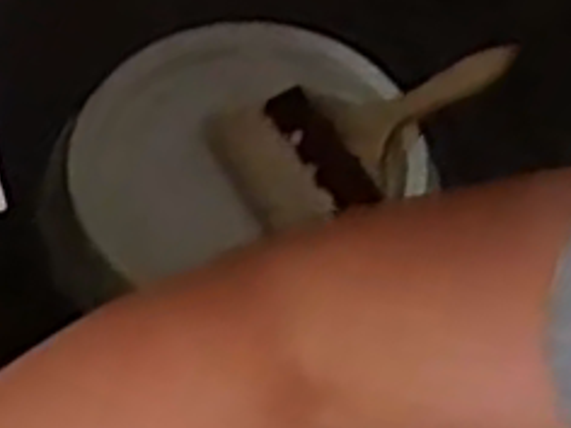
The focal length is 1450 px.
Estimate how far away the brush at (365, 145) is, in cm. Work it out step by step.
Edges: (212, 153), (517, 50)
Actual span across the view ~ 22.0 cm
Apparent span = sqrt((517 - 212)**2 + (153 - 50)**2) = 322 px
Distance = focal length * actual span / apparent span = 1450 * 22.0 / 322 = 99.1 cm
